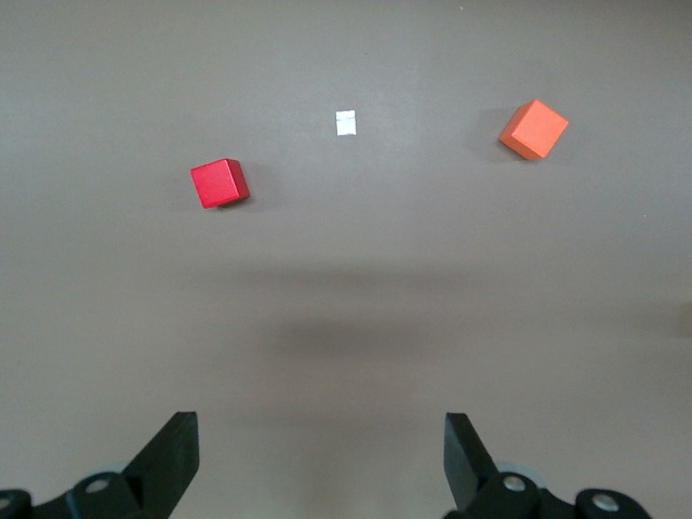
Estimate the true distance between the spot at (66, 254) and the spot at (163, 423). Give it in metres. Round it. Leave out the unit.
=> 0.28
What's the distance from my viewpoint to the spot at (554, 467) (metres)? Round it. Leave out the unit.
=> 0.63
Report the depth value at the spot at (488, 255). Give it in metres. Round it. Leave out the unit.
=> 0.57
Find the distance between the spot at (80, 293) and the camera. Give it in metres. Round it. Leave out the unit.
=> 0.59
How far into the scene is the spot at (320, 448), counting from the camera (metres)? Round it. Leave out the unit.
=> 0.63
What distance separates the spot at (66, 254) from the camera (metres)? Round it. Leave out the unit.
=> 0.58
What distance separates the spot at (617, 429) from the camera (metres)? Round it. Leave out the unit.
=> 0.61
